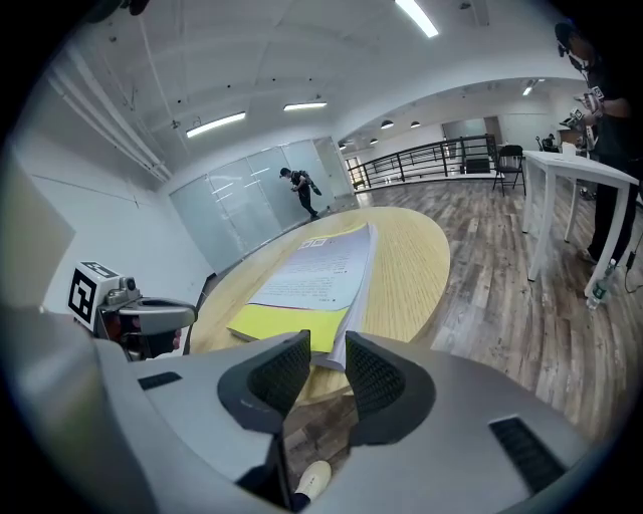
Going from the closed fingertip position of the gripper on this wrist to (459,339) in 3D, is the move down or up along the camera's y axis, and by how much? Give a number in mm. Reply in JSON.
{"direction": "down", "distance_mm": 360}

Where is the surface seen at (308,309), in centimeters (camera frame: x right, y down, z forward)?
(-1.9, 5.6, 16.7)

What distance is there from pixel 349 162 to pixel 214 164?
5944 mm

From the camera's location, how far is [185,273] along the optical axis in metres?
2.281

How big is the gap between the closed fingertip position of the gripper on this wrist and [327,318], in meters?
0.041

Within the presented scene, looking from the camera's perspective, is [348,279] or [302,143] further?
[302,143]

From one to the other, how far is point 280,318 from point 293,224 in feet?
14.717

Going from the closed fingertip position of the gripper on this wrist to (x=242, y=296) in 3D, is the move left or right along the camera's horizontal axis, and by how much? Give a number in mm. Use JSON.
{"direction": "left", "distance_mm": 166}

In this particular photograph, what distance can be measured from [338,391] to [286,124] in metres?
5.436

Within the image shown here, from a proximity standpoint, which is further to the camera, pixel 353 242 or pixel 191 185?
pixel 191 185

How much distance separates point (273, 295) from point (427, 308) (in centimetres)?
19.7

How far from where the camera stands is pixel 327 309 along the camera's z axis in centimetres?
15.6

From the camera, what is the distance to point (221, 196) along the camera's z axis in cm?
317.9

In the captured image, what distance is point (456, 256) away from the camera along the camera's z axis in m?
1.035

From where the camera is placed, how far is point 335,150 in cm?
462.5

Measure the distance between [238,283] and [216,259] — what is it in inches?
156.96

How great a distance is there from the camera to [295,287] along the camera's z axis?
216 mm

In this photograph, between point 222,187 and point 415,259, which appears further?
point 222,187

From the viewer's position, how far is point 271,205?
12.902 feet

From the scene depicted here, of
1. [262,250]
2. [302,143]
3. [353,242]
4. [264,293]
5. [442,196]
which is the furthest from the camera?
[302,143]

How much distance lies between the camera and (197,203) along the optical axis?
288.8 cm

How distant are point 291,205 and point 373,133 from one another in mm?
5026

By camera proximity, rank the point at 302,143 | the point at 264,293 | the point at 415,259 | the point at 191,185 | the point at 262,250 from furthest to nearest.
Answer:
the point at 302,143, the point at 191,185, the point at 262,250, the point at 264,293, the point at 415,259

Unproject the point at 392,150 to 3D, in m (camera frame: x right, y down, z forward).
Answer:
(2.930, -4.863, 5.572)

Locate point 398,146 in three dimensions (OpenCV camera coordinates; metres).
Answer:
(3.113, -4.910, 5.303)

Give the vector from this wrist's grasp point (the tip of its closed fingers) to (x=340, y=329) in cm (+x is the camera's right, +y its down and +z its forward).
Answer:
(2.0, 1.1, 2.6)

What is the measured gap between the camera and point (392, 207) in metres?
0.404
